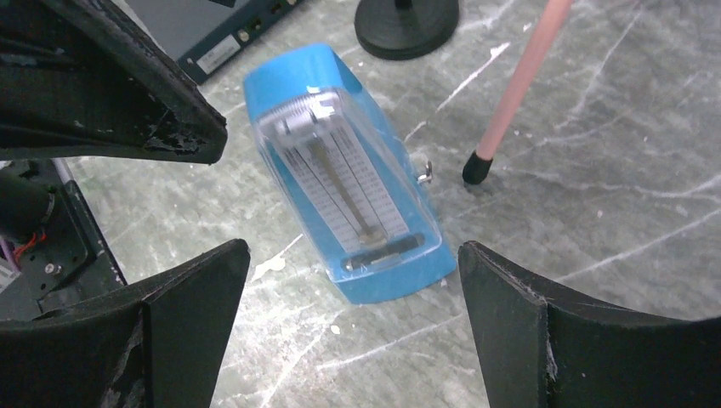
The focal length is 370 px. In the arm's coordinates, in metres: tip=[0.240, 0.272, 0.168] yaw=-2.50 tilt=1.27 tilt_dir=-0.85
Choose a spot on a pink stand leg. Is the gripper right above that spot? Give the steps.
Pink stand leg: pixel (476, 167)
Where the gripper would land: (409, 300)
Offset right in the picture: about 0.061 m
Offset up in the picture: about 0.100 m
Picture right, in the arm's axes = (cos(yaw), sin(yaw)) = (cos(-2.50), sin(-2.50)) = (-0.801, -0.598)
Picture up, in the arm's axes = (-sin(yaw), cos(yaw)) = (0.598, -0.801)
Move = offset right * picture right + offset up * picture up = 0.061 * (-0.801, -0.598) + 0.100 * (0.598, -0.801) = (0.011, -0.117) m
New position = tip + move = (0.240, 0.272) + (0.011, -0.117) = (0.251, 0.155) m
Distance to move = sqrt(0.011^2 + (-0.117)^2) = 0.118 m
Lined up (within 0.02 m)? 0.118 >= 0.02, so no
